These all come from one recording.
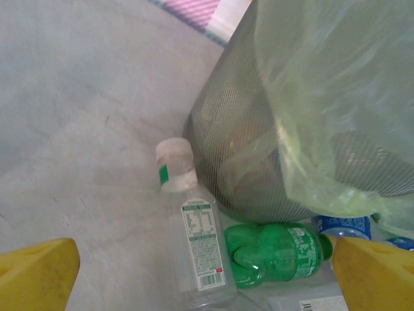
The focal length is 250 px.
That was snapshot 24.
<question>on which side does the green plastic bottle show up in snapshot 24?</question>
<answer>right</answer>
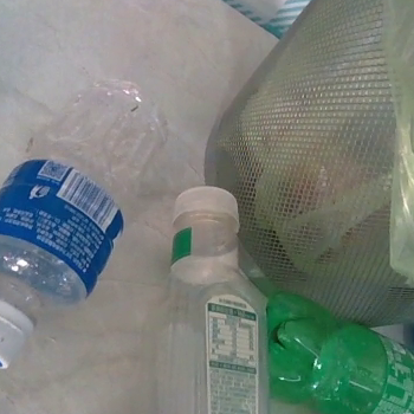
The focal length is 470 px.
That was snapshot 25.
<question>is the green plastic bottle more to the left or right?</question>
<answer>right</answer>
